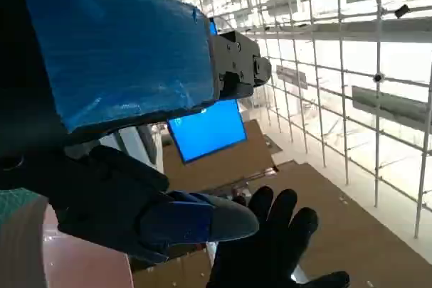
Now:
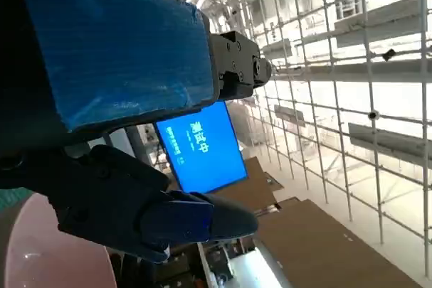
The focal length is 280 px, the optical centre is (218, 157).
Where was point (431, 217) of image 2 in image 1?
[427, 182]
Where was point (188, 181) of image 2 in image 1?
[186, 143]
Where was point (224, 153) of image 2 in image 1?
[223, 115]
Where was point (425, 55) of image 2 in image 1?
out of view
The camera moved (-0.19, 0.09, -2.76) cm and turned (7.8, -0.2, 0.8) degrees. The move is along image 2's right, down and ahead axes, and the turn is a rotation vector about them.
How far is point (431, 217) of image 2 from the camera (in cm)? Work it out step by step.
Match in image 1: (427, 182)
Lens distortion: small
Corrected for the turn = (427, 182) rotated by (-7.8, 0.2, -0.8) degrees = (434, 218)
Disparity in x = 434 − 431 = 3 px, too small to triangulate
Estimated depth ≈ 283.9 cm
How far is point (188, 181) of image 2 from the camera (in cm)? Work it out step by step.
Match in image 1: (186, 143)
Lens distortion: small
Corrected for the turn = (186, 143) rotated by (-7.8, 0.2, -0.8) degrees = (187, 182)
Disparity in x = 187 − 188 = -1 px, too small to triangulate
Estimated depth ≈ 143.5 cm
